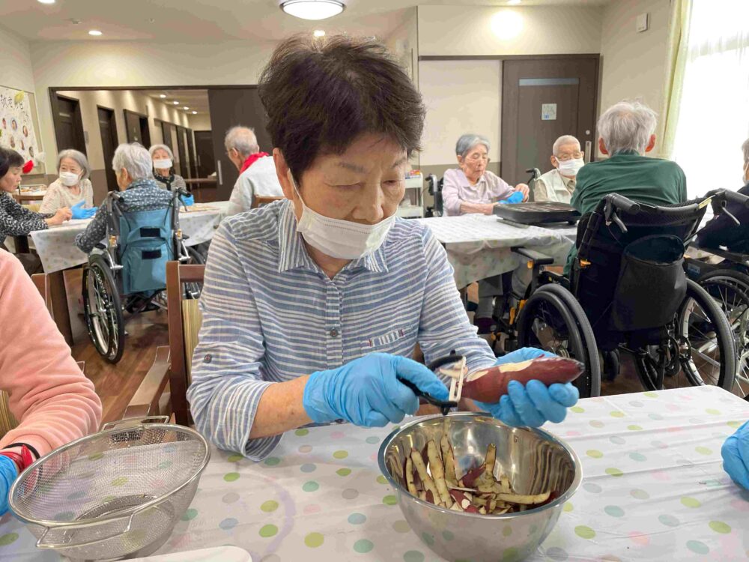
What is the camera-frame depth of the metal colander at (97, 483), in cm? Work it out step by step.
Edge pixels: (8, 498), (209, 461)
Real size parallel to the image plane: about 25.9 cm
Size in the image = sqrt((209 - 8)^2 + (498 - 461)^2) = 204 px
Focal length: about 520 px
Distance from the camera = focal length * real size / size in the image = 520 * 25.9 / 204 = 66.0 cm
